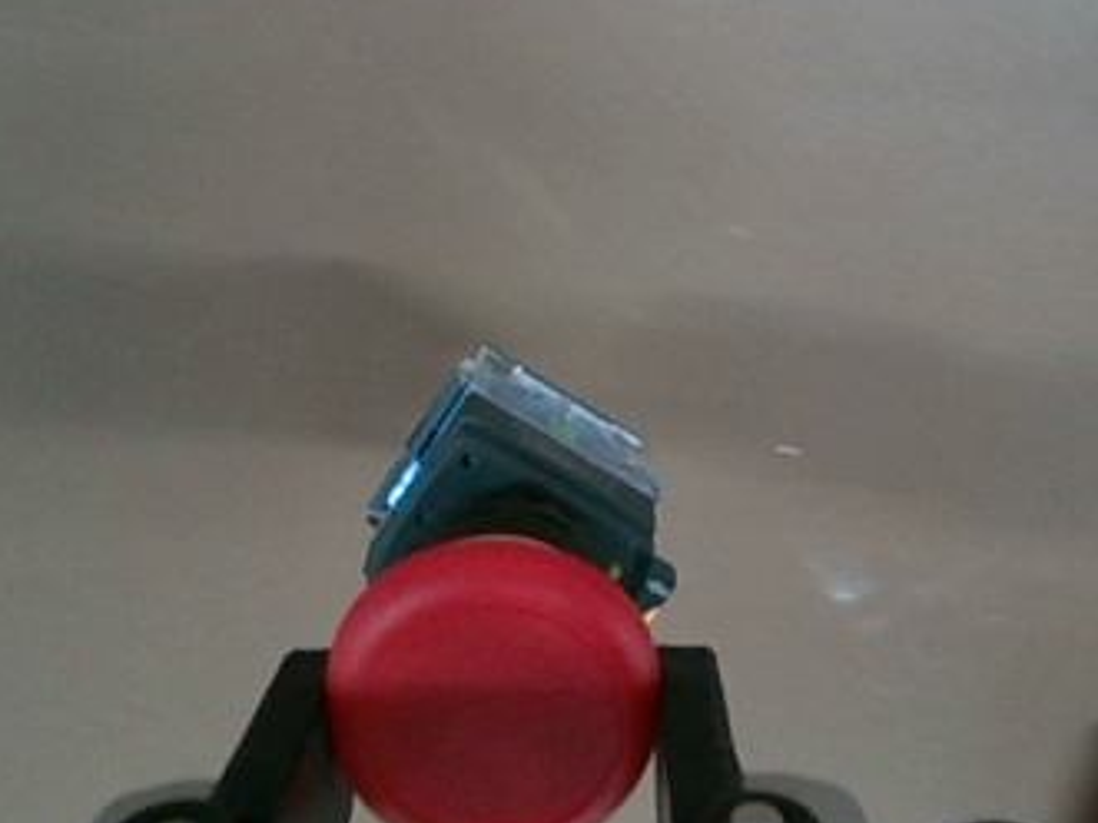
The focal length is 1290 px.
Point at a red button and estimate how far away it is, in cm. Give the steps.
Pixel: (492, 672)
Edges: (330, 698), (655, 698)
Size in pixels = 655 - 330 = 325 px
True size ~ 3.7 cm
Depth = focal length * true size / size in pixels = 1290 * 3.7 / 325 = 14.7 cm
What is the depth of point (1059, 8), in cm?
25.5
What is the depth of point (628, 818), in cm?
32.1
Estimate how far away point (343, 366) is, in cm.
28.0
